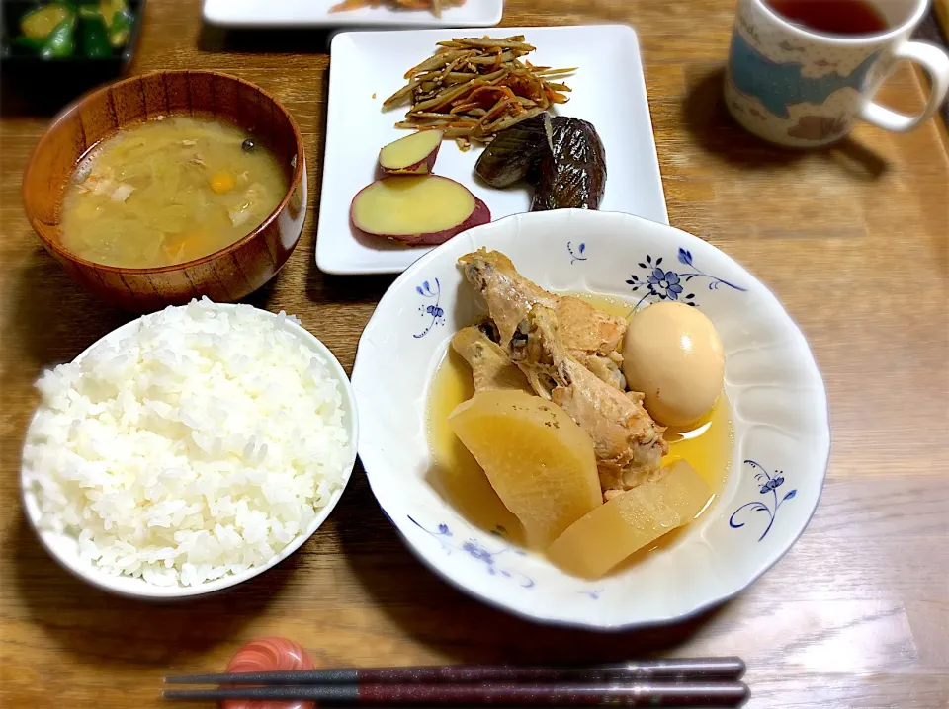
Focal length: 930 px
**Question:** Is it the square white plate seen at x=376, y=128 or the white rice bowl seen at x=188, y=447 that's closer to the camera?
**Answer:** the white rice bowl

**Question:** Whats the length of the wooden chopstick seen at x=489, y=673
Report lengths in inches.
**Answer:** ~7.9 in

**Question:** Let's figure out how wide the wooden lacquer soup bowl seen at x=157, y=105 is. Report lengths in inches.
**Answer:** ~4.7 in

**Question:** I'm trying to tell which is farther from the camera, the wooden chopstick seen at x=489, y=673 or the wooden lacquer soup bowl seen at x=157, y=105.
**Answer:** the wooden lacquer soup bowl

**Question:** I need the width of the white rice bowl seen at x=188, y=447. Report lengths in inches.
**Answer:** ~4.9 in

